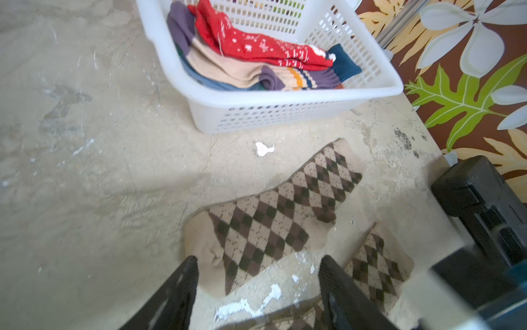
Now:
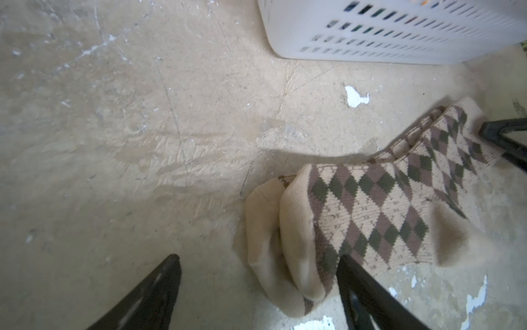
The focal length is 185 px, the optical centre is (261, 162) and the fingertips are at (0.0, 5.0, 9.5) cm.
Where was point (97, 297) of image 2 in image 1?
[83, 301]
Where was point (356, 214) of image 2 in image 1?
[252, 237]
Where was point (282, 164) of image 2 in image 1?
[209, 201]
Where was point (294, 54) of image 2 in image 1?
[213, 132]
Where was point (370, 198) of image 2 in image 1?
[262, 224]
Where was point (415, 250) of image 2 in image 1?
[299, 250]
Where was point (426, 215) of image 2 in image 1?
[305, 226]
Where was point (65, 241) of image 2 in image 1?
[62, 269]
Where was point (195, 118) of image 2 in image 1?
[147, 181]
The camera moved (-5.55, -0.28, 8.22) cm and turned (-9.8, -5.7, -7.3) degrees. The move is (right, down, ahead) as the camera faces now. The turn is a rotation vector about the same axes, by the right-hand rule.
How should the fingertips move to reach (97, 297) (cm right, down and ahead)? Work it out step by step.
In image 1: (83, 301)
Lens distortion: small
Corrected for the turn = (83, 301) rotated by (9.8, 5.7, 7.3) degrees = (117, 230)
Shift in y = 230 - 297 = -67 px
Pixels from centre = 230 - 162 = 68 px
Depth = (focal length * move down - pixels from centre * move ahead) / shift = (185 * (-0.28) - 68 * 8.22) / (-67) = (-51.8 - 558.96) / (-67) = -610.76 / (-67) = 9.1 cm
Right of the camera ≈ -8.1 cm
Down from the camera ≈ 6.3 cm
From the fingertips = (right, down, depth) - fingertips = (-8.1, 6.3, 9.1) - (0.0, 5.0, 9.5) = (-8.1, 1.3, -0.4) cm
If I closed now, would that point be between the fingertips? no
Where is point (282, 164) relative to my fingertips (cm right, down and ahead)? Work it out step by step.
In image 1: (209, 201)
Lens distortion: small
Corrected for the turn = (209, 201) rotated by (9.8, 5.7, 7.3) degrees = (227, 163)
Shift in x = 227 - 282 = -55 px
Pixels from centre = 227 - 261 = -34 px
Depth = (focal length * move right - pixels from centre * move ahead) / shift = (185 * (-5.55) - (-34) * 8.22) / (-55) = (-1026.75 - (-279.48)) / (-55) = -747.27 / (-55) = 13.6 cm
Right of the camera = (x - centre x) * depth / focal length = (282 - 261) * 13.6 / 185 = 1.5 cm
Down from the camera = (y - centre y) * depth / focal length = (164 - 162) * 13.6 / 185 = 0.1 cm
From the fingertips = (right, down, depth) - fingertips = (1.5, 0.1, 13.6) - (0.0, 5.0, 9.5) = (1.5, -4.9, 4.1) cm
If I closed now, would that point be between the fingertips? no
